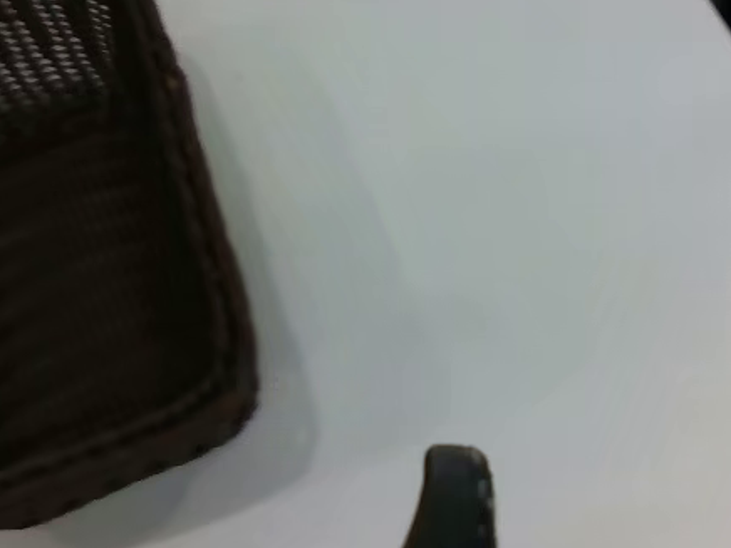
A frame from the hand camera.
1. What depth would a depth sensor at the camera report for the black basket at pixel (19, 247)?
Approx. 57.8 cm
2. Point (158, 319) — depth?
Approx. 54.6 cm
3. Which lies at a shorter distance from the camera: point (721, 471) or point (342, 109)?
Point (721, 471)
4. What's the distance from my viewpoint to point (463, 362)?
Approx. 52.4 cm
